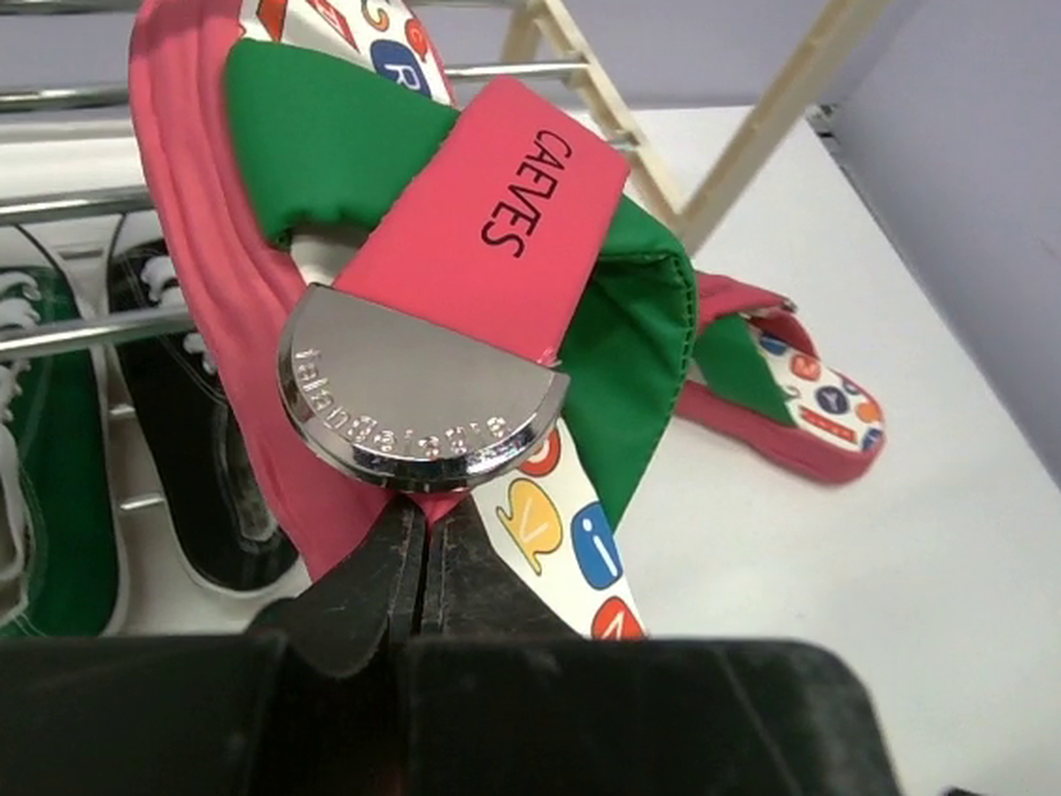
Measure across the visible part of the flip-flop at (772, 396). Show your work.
Real size ≈ 9.2 cm
Opposite edges: (749, 445), (804, 331)
Size in the image = √((804 - 749)² + (445 - 331)²) = 127 px
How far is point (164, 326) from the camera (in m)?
0.27
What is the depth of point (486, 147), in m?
0.17
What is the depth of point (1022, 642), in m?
0.51
